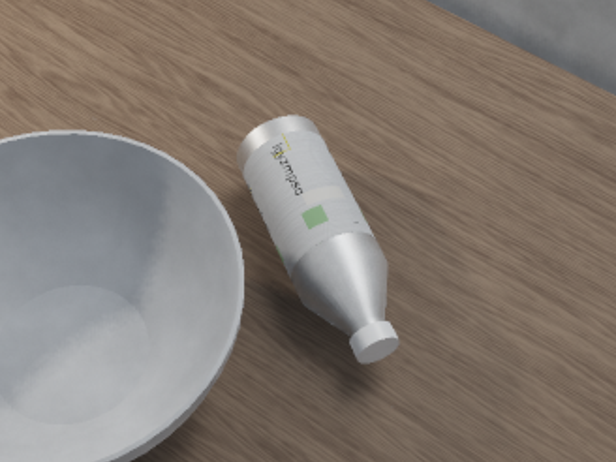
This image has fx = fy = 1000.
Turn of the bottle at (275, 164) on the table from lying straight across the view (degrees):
68
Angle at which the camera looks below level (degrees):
56
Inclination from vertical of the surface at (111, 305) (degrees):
90
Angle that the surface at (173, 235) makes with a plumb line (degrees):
40
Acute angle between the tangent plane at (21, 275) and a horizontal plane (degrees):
36
